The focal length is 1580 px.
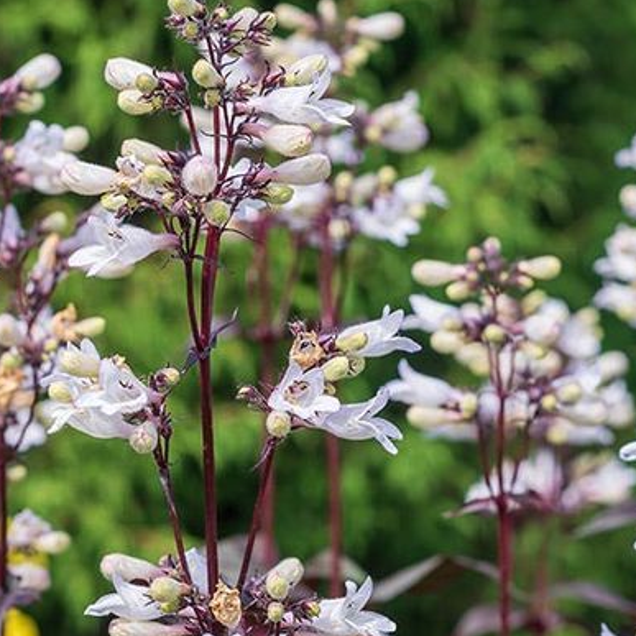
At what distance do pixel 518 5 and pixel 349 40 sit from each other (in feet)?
11.9

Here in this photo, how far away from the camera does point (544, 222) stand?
21.3ft

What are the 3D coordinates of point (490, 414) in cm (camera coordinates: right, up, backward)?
(24, -14, -221)

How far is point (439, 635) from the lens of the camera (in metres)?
5.75

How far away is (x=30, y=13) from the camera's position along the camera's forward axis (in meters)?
5.14

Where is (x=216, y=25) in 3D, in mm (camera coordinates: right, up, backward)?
(-95, 273, -1497)

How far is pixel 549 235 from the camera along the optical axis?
603cm

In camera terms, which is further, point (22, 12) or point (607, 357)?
point (22, 12)

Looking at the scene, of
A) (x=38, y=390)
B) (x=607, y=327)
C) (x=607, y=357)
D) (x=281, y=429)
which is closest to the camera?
(x=281, y=429)

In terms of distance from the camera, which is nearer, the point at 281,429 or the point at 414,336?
the point at 281,429

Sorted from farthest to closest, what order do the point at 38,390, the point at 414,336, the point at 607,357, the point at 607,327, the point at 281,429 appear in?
1. the point at 607,327
2. the point at 414,336
3. the point at 607,357
4. the point at 38,390
5. the point at 281,429

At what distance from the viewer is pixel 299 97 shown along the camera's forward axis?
1.49 metres

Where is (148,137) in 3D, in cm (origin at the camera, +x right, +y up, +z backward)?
(-56, 60, -528)

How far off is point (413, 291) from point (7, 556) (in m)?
3.53

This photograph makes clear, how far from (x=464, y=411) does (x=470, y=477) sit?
3.42 meters

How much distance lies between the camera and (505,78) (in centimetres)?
581

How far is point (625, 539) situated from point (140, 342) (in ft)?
7.15

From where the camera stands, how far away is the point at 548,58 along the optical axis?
18.2ft

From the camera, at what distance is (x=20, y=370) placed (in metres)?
1.95

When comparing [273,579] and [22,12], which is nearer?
[273,579]

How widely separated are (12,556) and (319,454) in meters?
3.12

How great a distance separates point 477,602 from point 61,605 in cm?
153

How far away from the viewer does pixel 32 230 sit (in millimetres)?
2087
